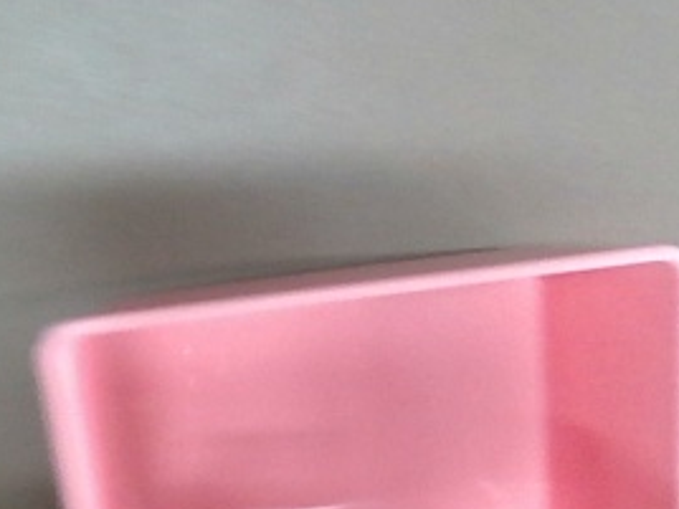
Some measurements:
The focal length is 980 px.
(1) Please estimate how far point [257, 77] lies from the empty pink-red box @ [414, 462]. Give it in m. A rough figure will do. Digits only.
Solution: 0.12
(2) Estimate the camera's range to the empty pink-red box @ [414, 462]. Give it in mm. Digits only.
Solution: 296
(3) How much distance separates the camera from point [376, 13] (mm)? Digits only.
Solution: 281
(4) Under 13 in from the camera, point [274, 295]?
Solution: Yep.
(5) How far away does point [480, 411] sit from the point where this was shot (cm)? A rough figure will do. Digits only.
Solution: 30
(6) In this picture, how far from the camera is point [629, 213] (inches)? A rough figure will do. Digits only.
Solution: 12
